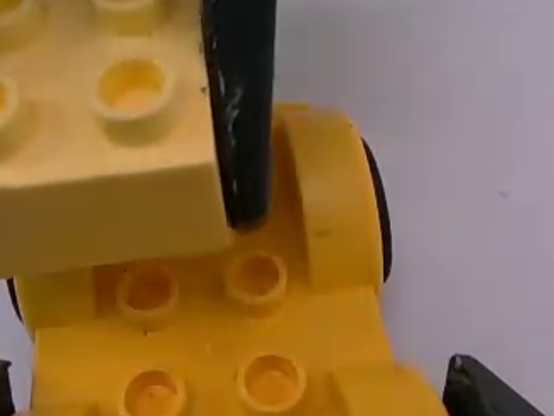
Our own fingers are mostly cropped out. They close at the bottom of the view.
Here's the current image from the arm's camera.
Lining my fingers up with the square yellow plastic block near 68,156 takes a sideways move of 1.8 cm to the left.
